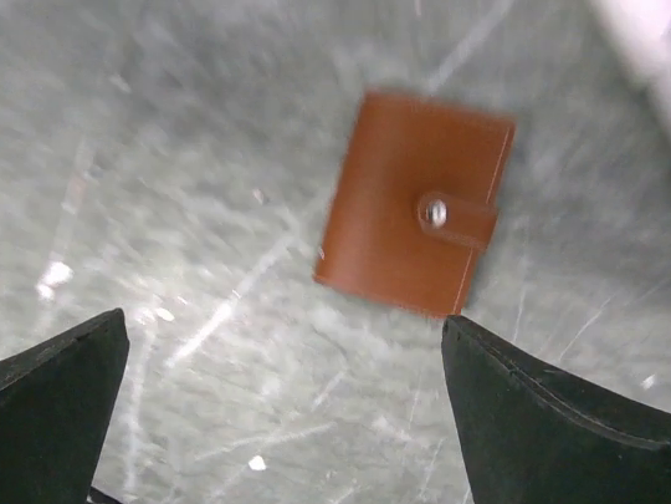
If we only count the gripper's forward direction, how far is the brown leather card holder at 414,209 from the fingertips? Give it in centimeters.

11 centimeters

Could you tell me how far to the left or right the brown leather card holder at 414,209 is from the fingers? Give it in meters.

right: 0.06 meters

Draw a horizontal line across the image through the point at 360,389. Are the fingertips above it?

yes

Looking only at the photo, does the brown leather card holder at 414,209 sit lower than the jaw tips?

no

